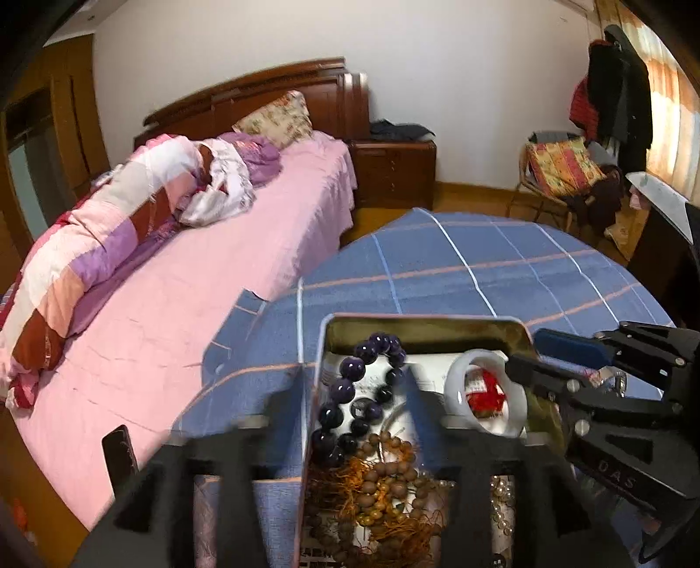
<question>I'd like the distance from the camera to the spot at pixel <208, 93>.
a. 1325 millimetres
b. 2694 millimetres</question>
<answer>a</answer>
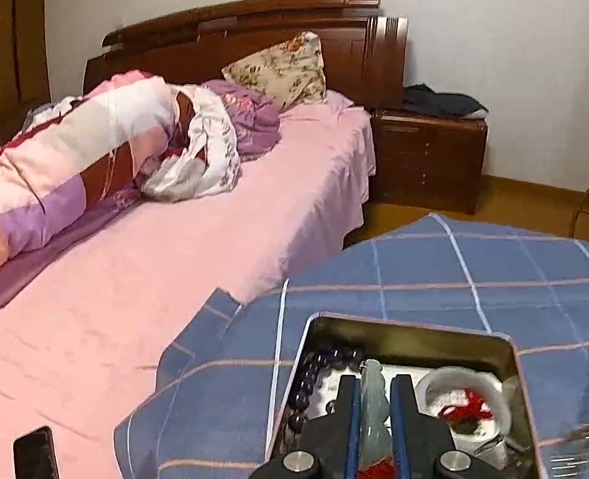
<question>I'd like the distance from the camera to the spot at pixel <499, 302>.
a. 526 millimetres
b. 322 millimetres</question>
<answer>b</answer>
